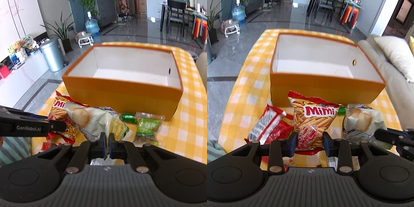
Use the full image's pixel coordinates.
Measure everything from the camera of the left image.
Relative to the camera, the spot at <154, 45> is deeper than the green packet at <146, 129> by 377 millimetres.
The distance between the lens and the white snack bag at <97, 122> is 140 millimetres.
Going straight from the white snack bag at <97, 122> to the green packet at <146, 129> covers 149 millimetres.
